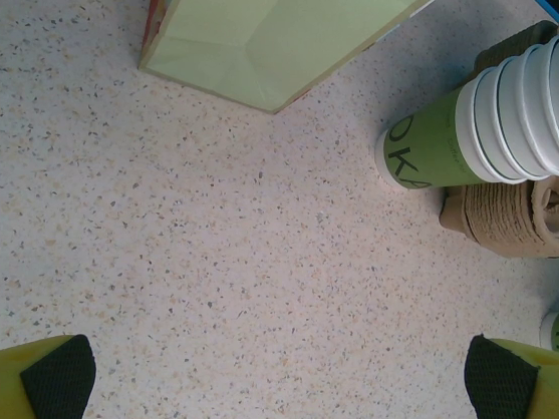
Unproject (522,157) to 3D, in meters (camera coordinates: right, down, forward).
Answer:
(0.155, -0.033, 0.250)

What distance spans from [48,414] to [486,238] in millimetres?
361

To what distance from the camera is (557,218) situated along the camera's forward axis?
1.188 feet

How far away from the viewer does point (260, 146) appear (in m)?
0.310

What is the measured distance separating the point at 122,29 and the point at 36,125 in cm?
8.9

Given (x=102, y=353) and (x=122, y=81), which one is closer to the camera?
(x=102, y=353)

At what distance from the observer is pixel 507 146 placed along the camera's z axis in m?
0.254

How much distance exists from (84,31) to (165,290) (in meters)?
0.179

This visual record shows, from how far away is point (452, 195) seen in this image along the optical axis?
40.1cm

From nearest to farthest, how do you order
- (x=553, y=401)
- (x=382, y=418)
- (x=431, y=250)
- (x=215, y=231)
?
(x=553, y=401), (x=215, y=231), (x=382, y=418), (x=431, y=250)

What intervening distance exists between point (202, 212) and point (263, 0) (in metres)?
0.145

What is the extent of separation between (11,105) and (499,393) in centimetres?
27.3

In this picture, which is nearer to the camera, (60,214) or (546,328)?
(60,214)

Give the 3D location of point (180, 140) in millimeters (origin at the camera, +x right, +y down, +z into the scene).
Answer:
(-71, -49, 279)

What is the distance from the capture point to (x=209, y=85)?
28.2 cm

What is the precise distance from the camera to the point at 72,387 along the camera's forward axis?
3.30 inches

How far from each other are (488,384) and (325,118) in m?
0.287

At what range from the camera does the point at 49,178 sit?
0.234 meters

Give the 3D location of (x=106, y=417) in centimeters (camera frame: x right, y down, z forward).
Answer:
(-10.6, 12.8, 23.5)

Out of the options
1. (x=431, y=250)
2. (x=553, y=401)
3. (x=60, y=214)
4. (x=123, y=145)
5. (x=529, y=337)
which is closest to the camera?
(x=553, y=401)

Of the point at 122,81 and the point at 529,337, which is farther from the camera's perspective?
the point at 529,337

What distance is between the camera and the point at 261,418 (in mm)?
285

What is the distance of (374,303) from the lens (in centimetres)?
35.1
